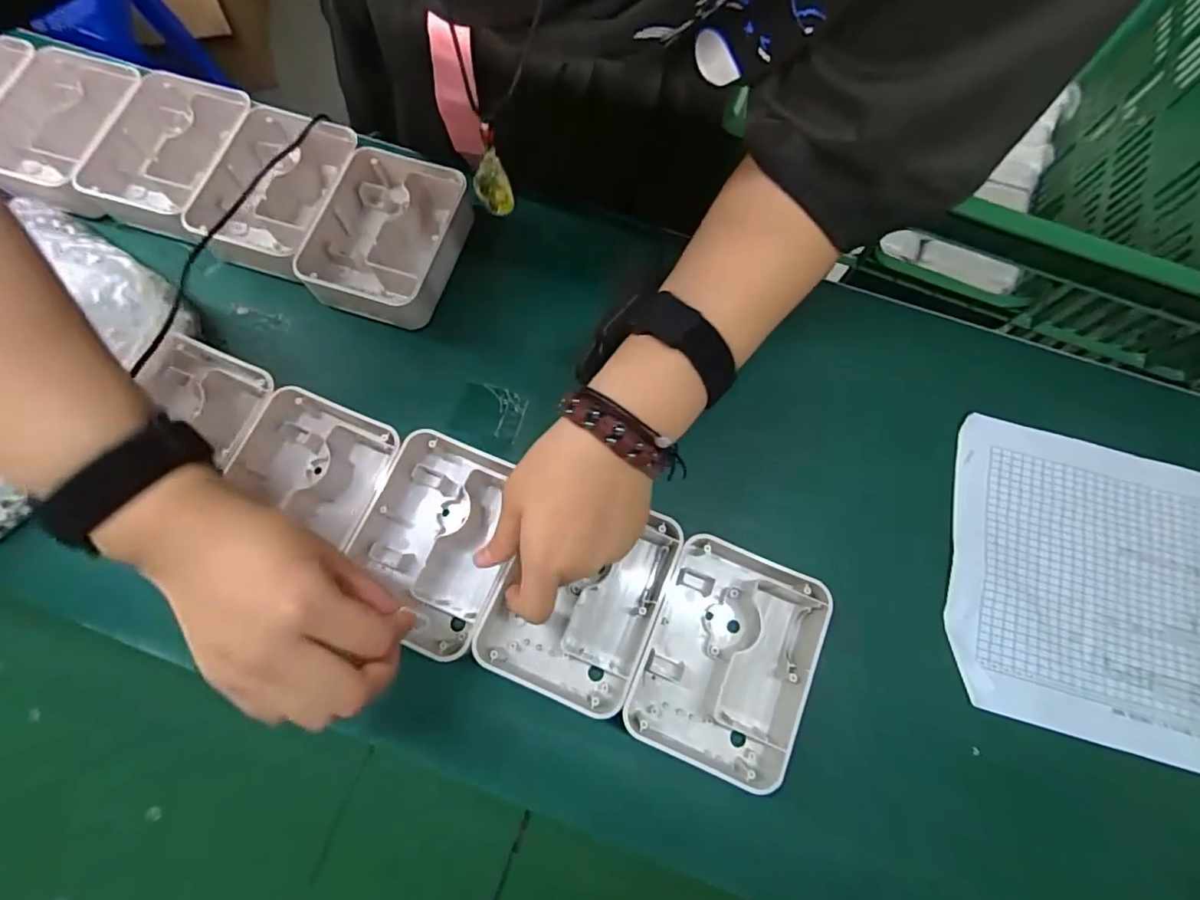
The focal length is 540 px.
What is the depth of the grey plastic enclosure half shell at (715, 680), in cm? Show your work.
Edge pixels: (766, 559), (695, 767)
Actual size ≈ 13.8 cm
Size in pixels = √((766 − 695)² + (767 − 559)²) = 220 px
Depth = focal length × actual size ÷ size in pixels = 540 × 13.8 ÷ 220 = 33.9 cm
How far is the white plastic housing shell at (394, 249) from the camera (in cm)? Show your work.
Edge pixels: (425, 161), (355, 315)
Actual size ≈ 13.6 cm
Size in pixels = √((425 − 355)² + (315 − 161)²) = 169 px
Depth = focal length × actual size ÷ size in pixels = 540 × 13.6 ÷ 169 = 43.5 cm
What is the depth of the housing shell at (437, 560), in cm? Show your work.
Edge pixels: (492, 456), (404, 645)
Actual size ≈ 13.9 cm
Size in pixels = √((492 − 404)² + (645 − 456)²) = 208 px
Depth = focal length × actual size ÷ size in pixels = 540 × 13.9 ÷ 208 = 36.1 cm
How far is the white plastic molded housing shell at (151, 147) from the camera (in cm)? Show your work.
Edge pixels: (189, 78), (128, 226)
Actual size ≈ 13.3 cm
Size in pixels = √((189 − 128)² + (226 − 78)²) = 160 px
Depth = focal length × actual size ÷ size in pixels = 540 × 13.3 ÷ 160 = 44.9 cm
